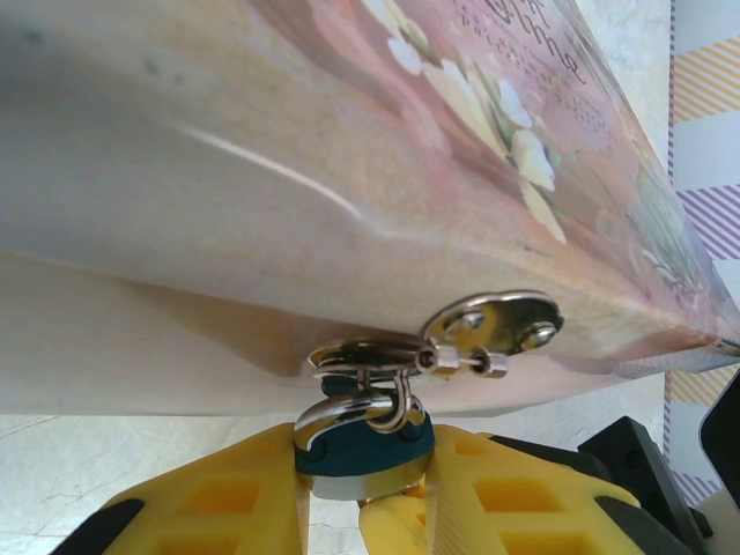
What's the spatial distance between the round silver hasp plate at column 497, row 324 and the pink pictured rectangular tin at column 289, row 150? Tell me briefly. -> Close to 1.4 inches.
The pink pictured rectangular tin at column 289, row 150 — depth? Tell me briefly. -> Approximately 1.5 inches.
Next, the distance between point column 353, row 125 and the tiny blue-bodied padlock at column 361, row 449. Tell me briefly. -> approx 2.1 inches
Is point column 37, row 488 or the tiny blue-bodied padlock at column 361, row 449 the nearer one? Tell me briefly. -> The nearer one is the tiny blue-bodied padlock at column 361, row 449.
How much is the distance from point column 371, row 372 to point column 539, row 338? Tell me briefly. -> Looks like 1.0 inches.
Looking at this photo, is point column 644, row 468 farther from the camera than point column 371, row 372? -> Yes
